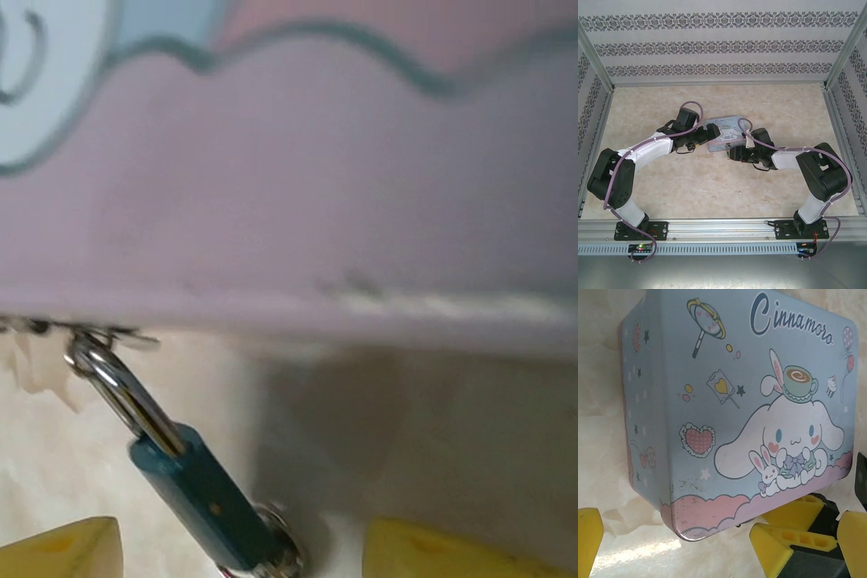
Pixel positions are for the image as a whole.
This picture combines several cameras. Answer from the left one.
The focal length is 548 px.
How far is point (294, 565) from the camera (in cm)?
10.6
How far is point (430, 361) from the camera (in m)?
0.095
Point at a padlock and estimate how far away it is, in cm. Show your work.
Position in the image: (200, 492)
Endpoints: (153, 486), (205, 444)
Size in pixels = sqrt((205 - 153)^2 + (486 - 444)^2) = 67 px
Actual size: about 1.1 cm
Depth = focal length * actual size / size in pixels = 548 * 1.1 / 67 = 9.0 cm
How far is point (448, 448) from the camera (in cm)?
9.2
